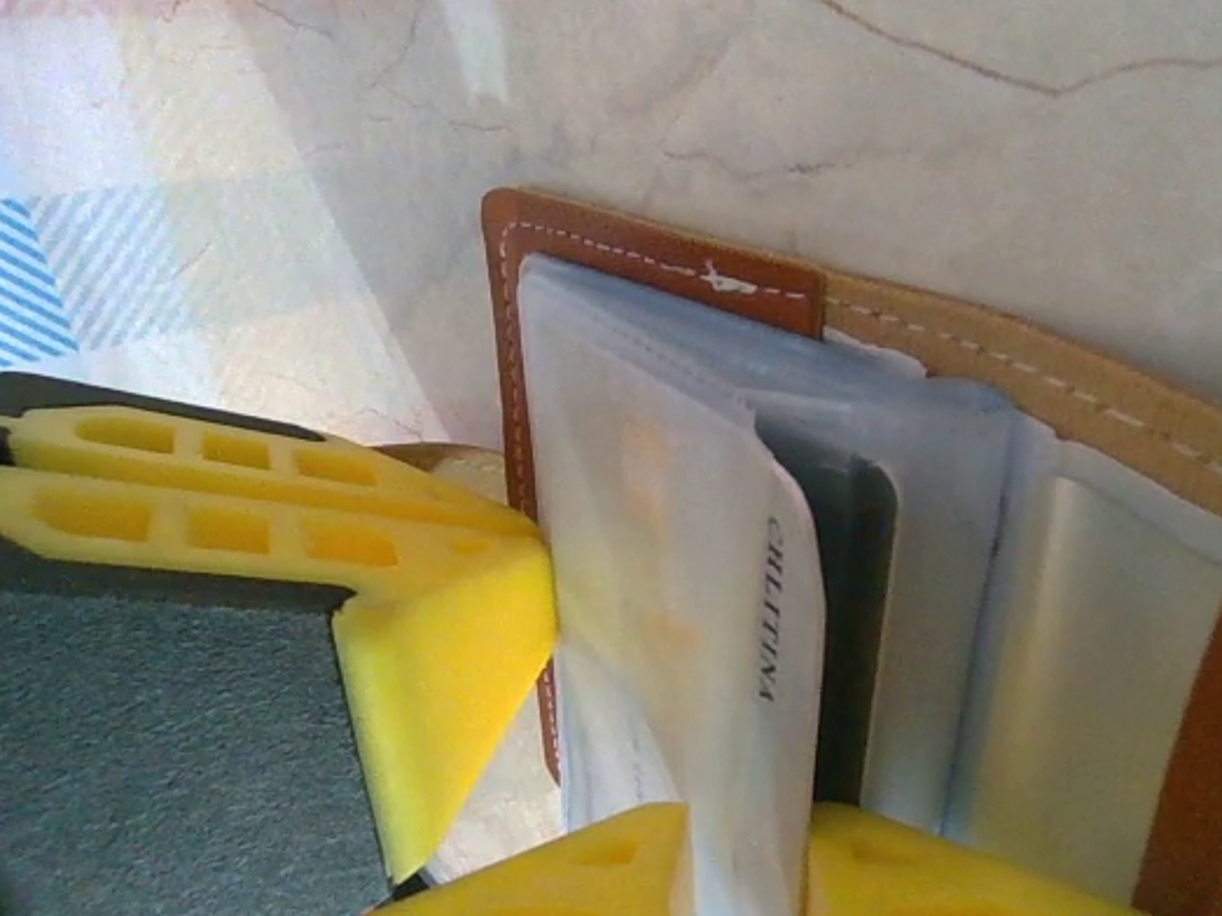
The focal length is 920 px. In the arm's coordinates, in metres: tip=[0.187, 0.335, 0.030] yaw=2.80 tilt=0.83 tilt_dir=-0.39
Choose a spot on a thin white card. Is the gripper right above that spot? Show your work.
Thin white card: pixel (760, 554)
Where the gripper would land: (749, 844)
Error right in the image: about 0.000 m
Error up in the image: about 0.033 m
Image right, in the arm's axes = (cos(yaw), sin(yaw)) = (cos(2.80), sin(2.80)) = (-0.942, 0.335)
Image up, in the arm's axes = (-sin(yaw), cos(yaw)) = (-0.335, -0.942)
Move = error right * image right + error up * image up = 0.000 * (-0.942, 0.335) + 0.033 * (-0.335, -0.942) = (-0.011, -0.031) m
New position = tip + move = (0.187, 0.335) + (-0.011, -0.031) = (0.176, 0.304) m
Length of the move = sqrt((-0.011)^2 + (-0.031)^2) = 0.033 m
Lined up (within 0.02 m)? 0.033 >= 0.02, so no
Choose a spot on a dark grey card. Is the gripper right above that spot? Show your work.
Dark grey card: pixel (861, 559)
Where the gripper would land: (749, 844)
Error right in the image: about 0.007 m
Error up in the image: about 0.033 m
Image right, in the arm's axes = (cos(yaw), sin(yaw)) = (cos(2.80), sin(2.80)) = (-0.942, 0.335)
Image up, in the arm's axes = (-sin(yaw), cos(yaw)) = (-0.335, -0.942)
Move = error right * image right + error up * image up = 0.007 * (-0.942, 0.335) + 0.033 * (-0.335, -0.942) = (-0.018, -0.029) m
New position = tip + move = (0.187, 0.335) + (-0.018, -0.029) = (0.169, 0.306) m
Length of the move = sqrt((-0.018)^2 + (-0.029)^2) = 0.034 m
Lined up (within 0.02 m)? 0.034 >= 0.02, so no
